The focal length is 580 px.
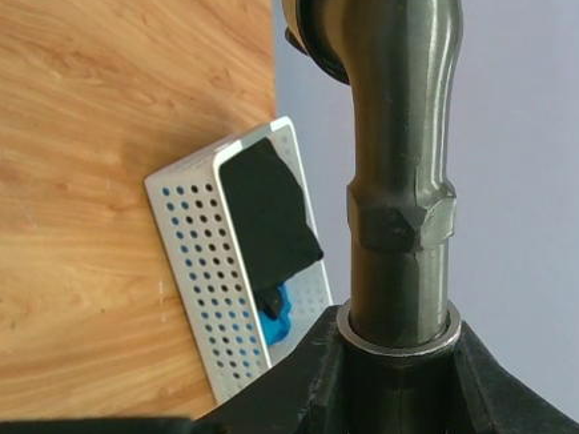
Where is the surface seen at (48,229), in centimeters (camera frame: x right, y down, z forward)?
(-17.9, 1.1, 47.9)

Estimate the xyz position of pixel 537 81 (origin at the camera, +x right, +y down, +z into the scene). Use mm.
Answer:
(366, -203, 815)

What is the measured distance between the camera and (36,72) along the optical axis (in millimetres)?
487

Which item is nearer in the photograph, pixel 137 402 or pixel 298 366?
pixel 298 366

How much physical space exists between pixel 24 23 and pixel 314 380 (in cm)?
46.6

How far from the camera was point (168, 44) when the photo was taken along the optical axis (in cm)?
65.2

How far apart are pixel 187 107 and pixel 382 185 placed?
599mm

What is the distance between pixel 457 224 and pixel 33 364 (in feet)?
1.95

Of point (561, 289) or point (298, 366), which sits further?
point (561, 289)

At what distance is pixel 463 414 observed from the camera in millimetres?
84

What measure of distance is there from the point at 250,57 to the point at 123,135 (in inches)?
12.29

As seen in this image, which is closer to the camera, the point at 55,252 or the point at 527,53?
the point at 55,252

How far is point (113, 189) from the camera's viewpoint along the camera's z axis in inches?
21.63

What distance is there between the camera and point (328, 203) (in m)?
0.93

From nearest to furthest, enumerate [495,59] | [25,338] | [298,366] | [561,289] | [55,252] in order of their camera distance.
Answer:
[298,366], [25,338], [55,252], [561,289], [495,59]

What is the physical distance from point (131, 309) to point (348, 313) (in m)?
0.46

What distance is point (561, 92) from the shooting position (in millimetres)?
799

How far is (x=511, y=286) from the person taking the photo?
2.641 ft

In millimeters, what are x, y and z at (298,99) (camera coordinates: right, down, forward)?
(20, -191, 966)

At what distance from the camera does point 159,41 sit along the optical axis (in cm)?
63.6

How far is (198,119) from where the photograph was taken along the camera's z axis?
692 mm

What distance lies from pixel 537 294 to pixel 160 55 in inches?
22.94

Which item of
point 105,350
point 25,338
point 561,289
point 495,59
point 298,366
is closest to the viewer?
point 298,366
